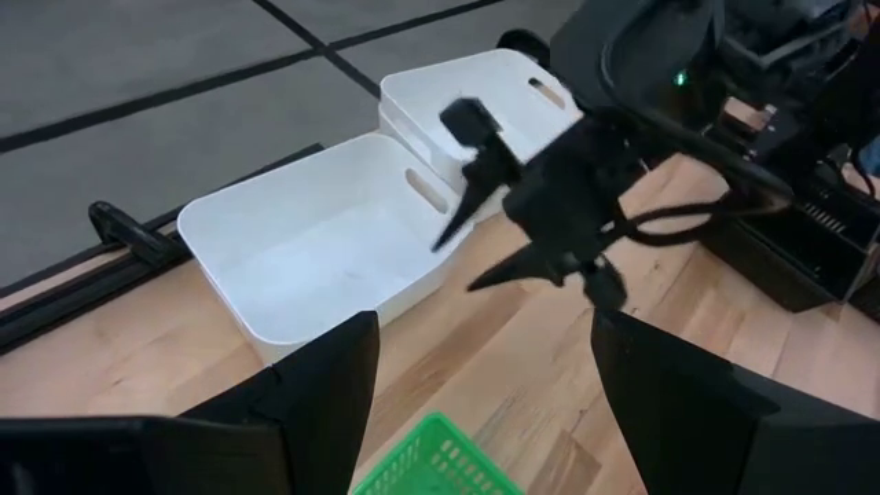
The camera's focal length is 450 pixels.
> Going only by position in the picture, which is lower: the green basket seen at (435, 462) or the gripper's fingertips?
the green basket seen at (435, 462)
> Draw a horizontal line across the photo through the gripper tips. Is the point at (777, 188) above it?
yes
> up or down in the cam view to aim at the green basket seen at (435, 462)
down
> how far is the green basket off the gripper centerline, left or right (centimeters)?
1.7 cm to the left
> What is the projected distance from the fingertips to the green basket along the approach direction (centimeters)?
14.0 cm
